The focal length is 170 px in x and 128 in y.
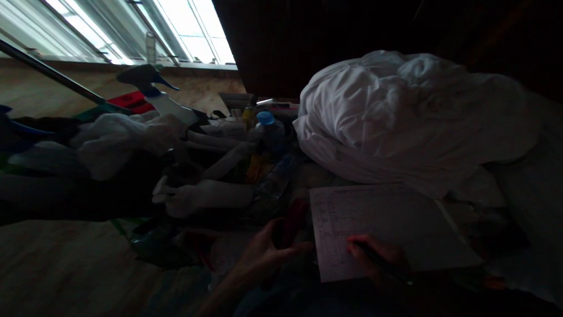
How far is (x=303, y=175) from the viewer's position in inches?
18.38

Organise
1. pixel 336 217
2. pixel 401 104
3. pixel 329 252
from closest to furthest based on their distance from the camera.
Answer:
pixel 401 104
pixel 329 252
pixel 336 217

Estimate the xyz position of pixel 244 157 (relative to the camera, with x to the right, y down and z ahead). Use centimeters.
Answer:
(-9.1, -0.4, 47.4)

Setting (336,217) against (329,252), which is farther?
(336,217)

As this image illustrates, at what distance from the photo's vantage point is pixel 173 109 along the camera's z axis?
48.4cm

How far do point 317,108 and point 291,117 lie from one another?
8.15 inches

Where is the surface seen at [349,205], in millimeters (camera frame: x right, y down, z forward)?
(156, 140, 376)

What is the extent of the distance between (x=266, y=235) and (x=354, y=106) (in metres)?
0.31

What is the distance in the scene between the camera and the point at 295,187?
0.46 m

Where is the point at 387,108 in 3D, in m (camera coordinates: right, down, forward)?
(0.156, -0.099, 0.232)

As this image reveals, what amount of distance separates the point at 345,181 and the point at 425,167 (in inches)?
7.47

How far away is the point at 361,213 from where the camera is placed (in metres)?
0.36

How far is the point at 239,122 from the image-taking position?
48.8cm

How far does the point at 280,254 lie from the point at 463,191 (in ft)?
1.47

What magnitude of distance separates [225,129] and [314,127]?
0.755ft

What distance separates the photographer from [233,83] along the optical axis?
2.98 m

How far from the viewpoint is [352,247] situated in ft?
0.92

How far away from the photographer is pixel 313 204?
0.39 m

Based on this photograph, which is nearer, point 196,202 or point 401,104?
point 401,104

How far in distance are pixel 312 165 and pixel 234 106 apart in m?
0.32

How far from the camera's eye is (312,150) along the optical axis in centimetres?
39.2

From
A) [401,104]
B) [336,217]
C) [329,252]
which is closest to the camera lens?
[401,104]
